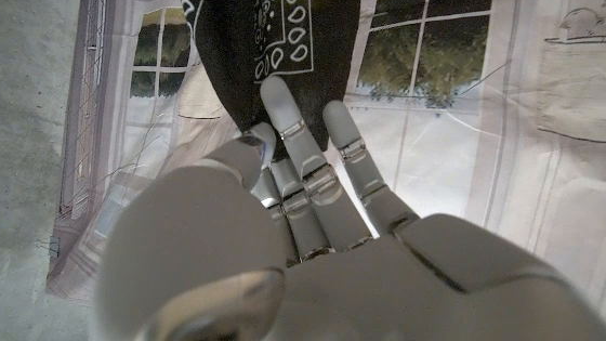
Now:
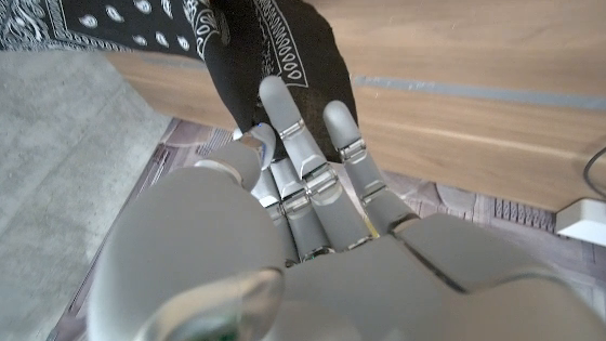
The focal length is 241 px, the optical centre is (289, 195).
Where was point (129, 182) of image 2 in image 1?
[69, 41]
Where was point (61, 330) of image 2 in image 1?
[61, 235]
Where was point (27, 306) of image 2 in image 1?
[9, 219]
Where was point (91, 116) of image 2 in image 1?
out of view
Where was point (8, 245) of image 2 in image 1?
out of view
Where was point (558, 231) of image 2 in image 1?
out of view
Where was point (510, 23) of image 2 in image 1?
out of view
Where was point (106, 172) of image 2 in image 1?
[24, 21]
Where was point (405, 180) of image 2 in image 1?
out of view
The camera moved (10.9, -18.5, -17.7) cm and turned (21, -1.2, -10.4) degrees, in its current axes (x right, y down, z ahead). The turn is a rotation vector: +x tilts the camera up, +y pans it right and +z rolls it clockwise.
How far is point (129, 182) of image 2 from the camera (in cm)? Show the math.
Match in image 1: (69, 41)
Lens distortion: small, but non-square pixels can throw off triangulation
Estimated depth ≈ 100.5 cm
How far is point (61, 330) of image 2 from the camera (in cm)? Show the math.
Match in image 1: (61, 235)
Lens distortion: small, but non-square pixels can throw off triangulation
Estimated depth ≈ 78.1 cm
